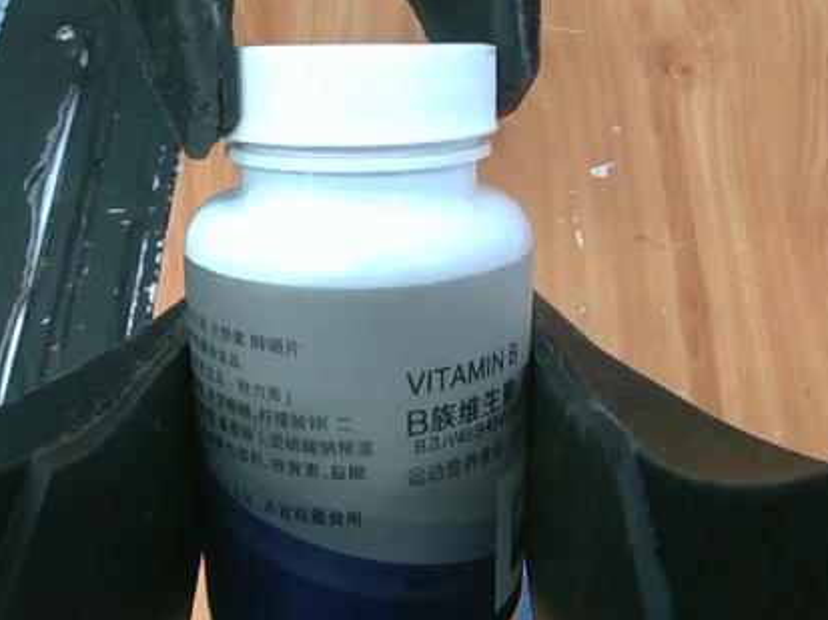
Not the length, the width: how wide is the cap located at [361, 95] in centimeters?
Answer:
1.2 cm
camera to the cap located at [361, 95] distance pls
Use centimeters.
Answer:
9.3 cm
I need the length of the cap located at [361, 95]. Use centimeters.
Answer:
3.3 cm
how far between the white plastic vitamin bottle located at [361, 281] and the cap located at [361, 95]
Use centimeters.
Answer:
2.2 cm
